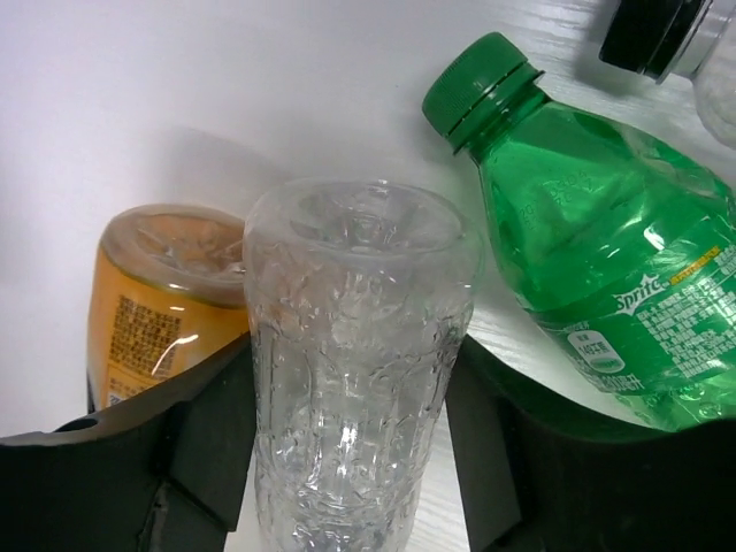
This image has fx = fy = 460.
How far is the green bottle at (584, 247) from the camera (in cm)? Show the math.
Actual size ≈ 5.6 cm
Edge pixels: (521, 304), (684, 157)
Apparent size = √((684 - 521)² + (304 - 157)²) = 219 px
Distance from the camera = focal length · actual size / apparent size = 460 · 5.6 / 219 = 11.8 cm
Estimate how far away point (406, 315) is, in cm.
11.7
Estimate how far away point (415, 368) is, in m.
0.12
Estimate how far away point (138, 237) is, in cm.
14.7
